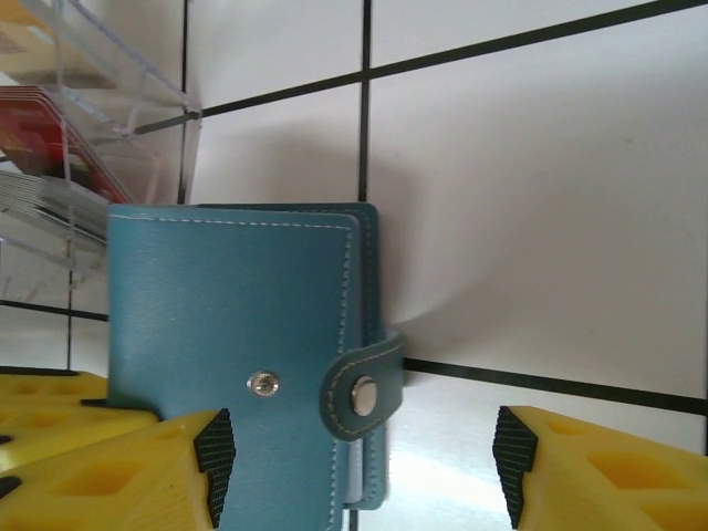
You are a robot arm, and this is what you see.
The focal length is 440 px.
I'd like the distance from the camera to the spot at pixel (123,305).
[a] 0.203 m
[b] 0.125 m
[b] 0.125 m

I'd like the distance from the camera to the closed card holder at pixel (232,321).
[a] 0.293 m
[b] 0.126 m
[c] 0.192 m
[b] 0.126 m

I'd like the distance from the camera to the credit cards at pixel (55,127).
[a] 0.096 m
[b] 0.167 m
[b] 0.167 m

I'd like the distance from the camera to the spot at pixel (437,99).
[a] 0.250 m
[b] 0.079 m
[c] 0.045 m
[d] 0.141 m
[d] 0.141 m

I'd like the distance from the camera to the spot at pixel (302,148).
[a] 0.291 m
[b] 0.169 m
[b] 0.169 m

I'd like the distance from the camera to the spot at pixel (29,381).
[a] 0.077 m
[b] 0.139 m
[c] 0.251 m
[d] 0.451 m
[b] 0.139 m

